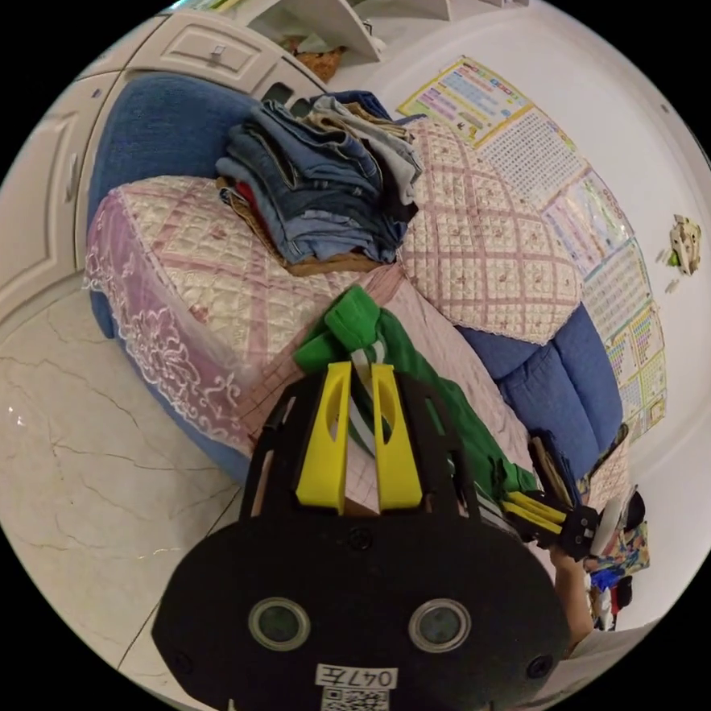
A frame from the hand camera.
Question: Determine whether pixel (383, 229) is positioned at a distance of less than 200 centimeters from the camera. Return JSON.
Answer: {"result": true}

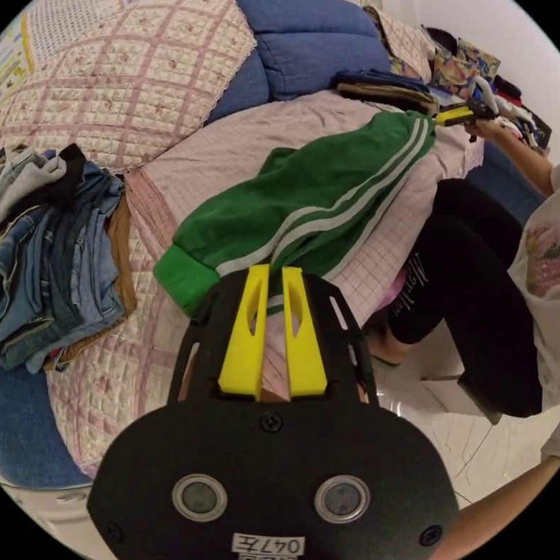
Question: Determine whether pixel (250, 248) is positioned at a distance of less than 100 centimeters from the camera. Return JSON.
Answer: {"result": true}

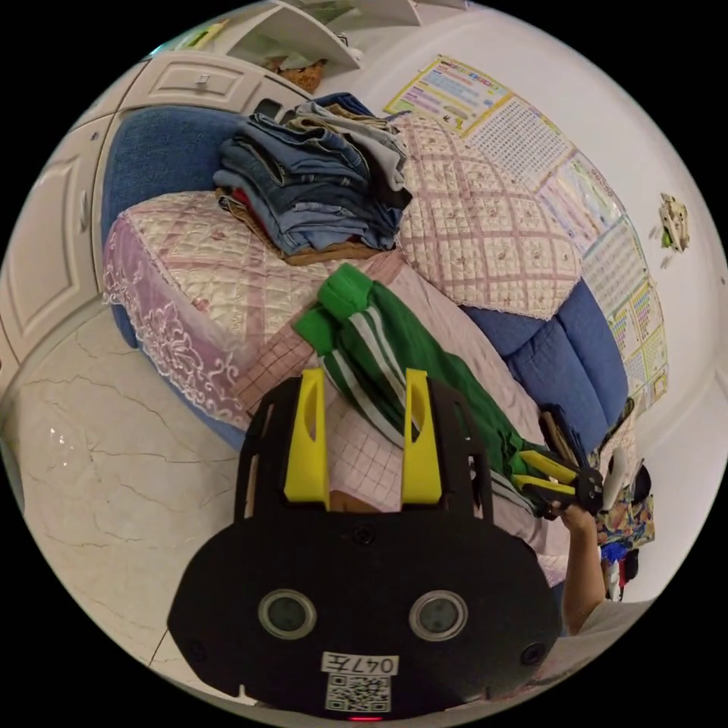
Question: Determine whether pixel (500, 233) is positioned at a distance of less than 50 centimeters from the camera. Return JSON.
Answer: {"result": false}

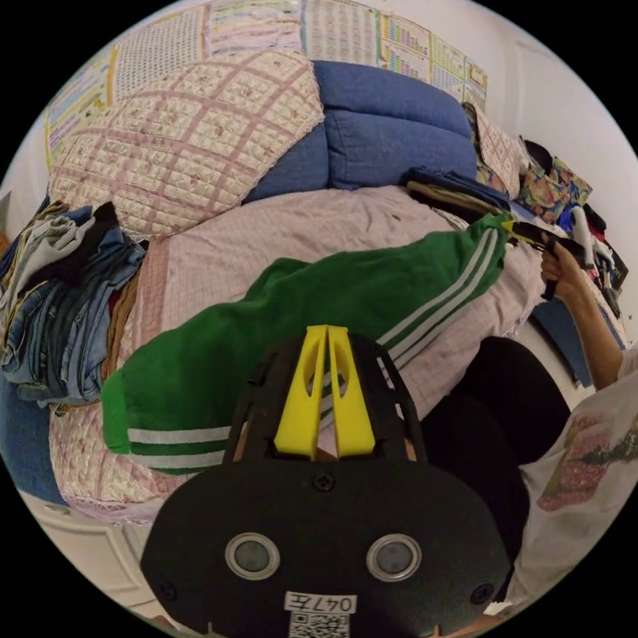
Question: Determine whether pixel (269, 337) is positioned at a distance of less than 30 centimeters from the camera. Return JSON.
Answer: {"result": false}

